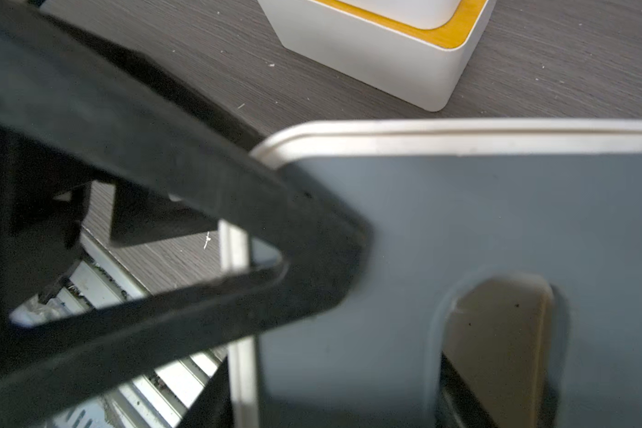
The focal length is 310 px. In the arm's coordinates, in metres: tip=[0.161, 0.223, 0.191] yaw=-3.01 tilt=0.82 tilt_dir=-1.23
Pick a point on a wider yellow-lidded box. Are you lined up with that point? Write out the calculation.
Wider yellow-lidded box: at (473, 17)
Going straight down, the gripper lands at: (391, 314)
Gap right in the picture ≈ 0.071 m
Gap up in the picture ≈ 0.185 m
Picture right, in the arm's axes = (cos(yaw), sin(yaw)) = (cos(-3.01), sin(-3.01)) = (-0.991, -0.131)
Picture up, in the arm's axes = (-sin(yaw), cos(yaw)) = (0.131, -0.991)
Move = gap right × picture right + gap up × picture up = 0.071 × (-0.991, -0.131) + 0.185 × (0.131, -0.991) = (-0.046, -0.193) m
New position = tip + move = (0.161, 0.223) + (-0.046, -0.193) = (0.115, 0.030) m
Length of the move = √((-0.046)² + (-0.193)²) = 0.198 m
Lined up (within 0.02 m)? 0.198 ≥ 0.02, so no
